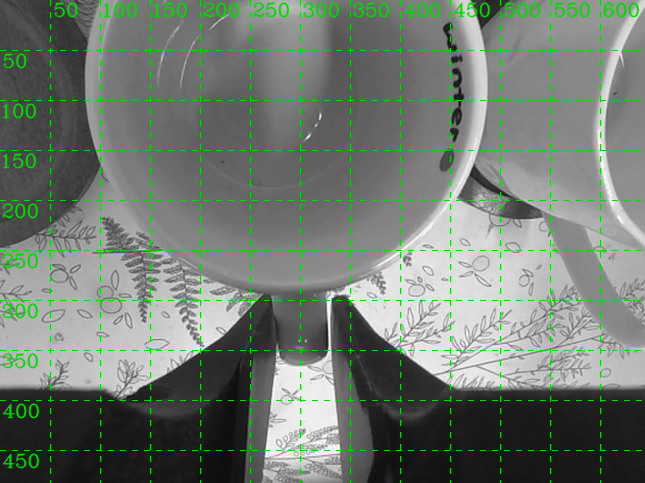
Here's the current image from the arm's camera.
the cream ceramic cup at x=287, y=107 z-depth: 14.2 cm
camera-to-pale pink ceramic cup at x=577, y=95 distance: 11.5 cm
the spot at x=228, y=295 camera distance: 21.0 cm
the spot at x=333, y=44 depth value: 13.5 cm
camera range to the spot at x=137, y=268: 20.0 cm
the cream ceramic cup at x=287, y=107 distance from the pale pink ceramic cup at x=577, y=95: 7.8 cm
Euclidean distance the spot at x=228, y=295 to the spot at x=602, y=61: 16.1 cm
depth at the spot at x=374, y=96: 13.2 cm
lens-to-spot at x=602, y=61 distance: 10.8 cm
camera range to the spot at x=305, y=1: 12.8 cm
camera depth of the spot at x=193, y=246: 10.0 cm
